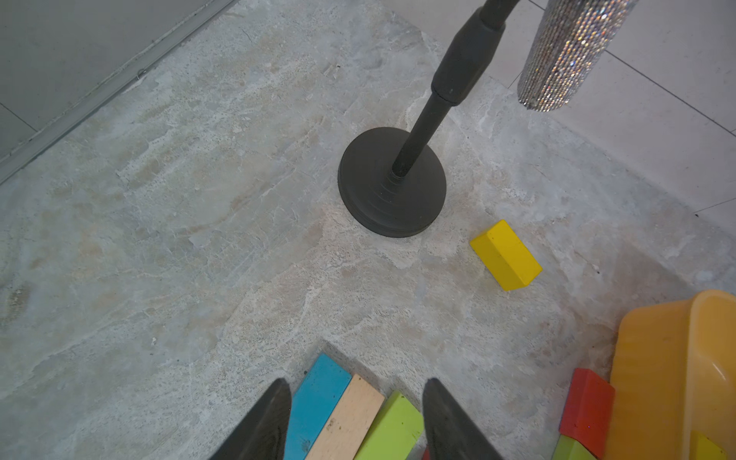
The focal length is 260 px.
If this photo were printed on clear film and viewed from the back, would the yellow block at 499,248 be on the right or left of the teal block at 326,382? Left.
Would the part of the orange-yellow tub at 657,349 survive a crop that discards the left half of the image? Yes.
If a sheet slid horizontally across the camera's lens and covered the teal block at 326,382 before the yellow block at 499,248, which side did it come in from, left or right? Left.
